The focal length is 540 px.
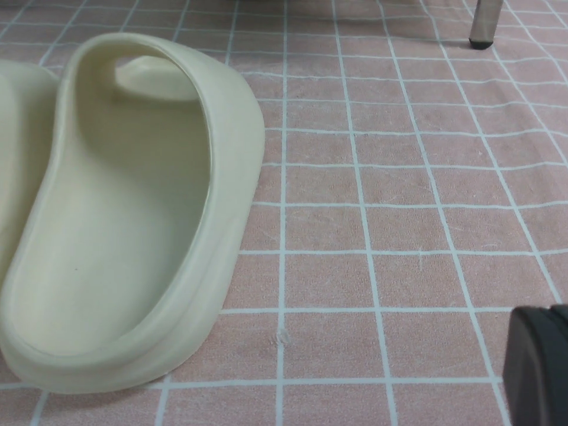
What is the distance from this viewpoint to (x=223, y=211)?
0.906 ft

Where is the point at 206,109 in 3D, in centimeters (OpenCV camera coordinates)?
(-3.9, -5.2, 27.6)

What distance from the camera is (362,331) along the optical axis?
0.873 ft

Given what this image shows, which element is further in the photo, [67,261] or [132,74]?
[132,74]

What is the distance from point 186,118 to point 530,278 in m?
0.24

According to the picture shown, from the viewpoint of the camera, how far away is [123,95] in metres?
0.36

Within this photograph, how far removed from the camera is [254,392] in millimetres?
243

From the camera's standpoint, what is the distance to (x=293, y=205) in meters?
0.34

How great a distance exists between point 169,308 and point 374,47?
35.2 cm

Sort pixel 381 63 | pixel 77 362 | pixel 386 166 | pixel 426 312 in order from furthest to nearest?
pixel 381 63 > pixel 386 166 > pixel 426 312 > pixel 77 362

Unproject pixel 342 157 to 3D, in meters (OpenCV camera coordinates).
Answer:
(0.041, -0.039, 0.372)

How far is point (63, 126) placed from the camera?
0.991ft

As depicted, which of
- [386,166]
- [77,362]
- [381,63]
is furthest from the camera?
[381,63]

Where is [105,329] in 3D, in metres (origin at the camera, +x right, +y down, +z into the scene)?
(-0.082, 0.054, 0.252)

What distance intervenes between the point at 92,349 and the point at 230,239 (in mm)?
84

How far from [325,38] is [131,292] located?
13.09 inches

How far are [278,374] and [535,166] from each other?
237 millimetres

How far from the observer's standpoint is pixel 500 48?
49.3cm

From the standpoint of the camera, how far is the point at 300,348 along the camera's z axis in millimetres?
260

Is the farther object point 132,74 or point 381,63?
point 381,63

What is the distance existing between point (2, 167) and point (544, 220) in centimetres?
30.9

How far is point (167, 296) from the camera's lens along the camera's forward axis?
0.767ft
